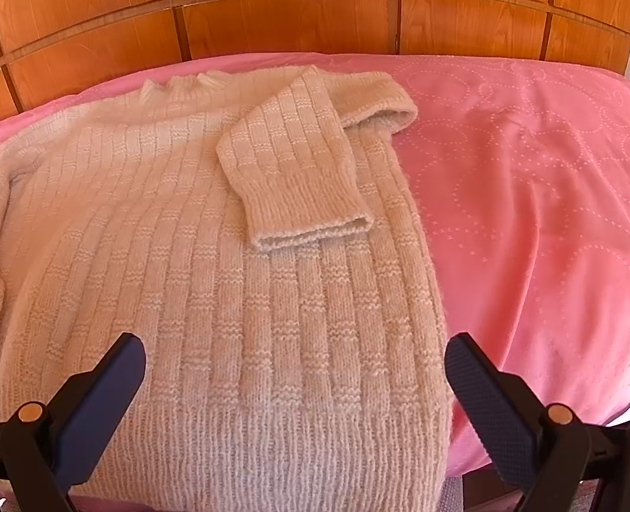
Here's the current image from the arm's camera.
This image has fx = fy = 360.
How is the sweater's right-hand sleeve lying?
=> It is folded over the front of the sweater.
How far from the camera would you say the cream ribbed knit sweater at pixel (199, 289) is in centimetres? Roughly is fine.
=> 22 centimetres
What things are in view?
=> knit sweater, pink cloth, wooden panels, gripper fingers
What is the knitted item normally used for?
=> wearing to keep warm
